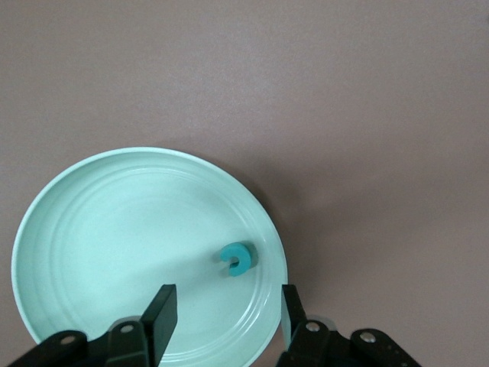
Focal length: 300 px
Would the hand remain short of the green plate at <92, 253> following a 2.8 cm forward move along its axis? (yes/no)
Yes.
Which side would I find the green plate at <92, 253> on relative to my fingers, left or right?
Left.
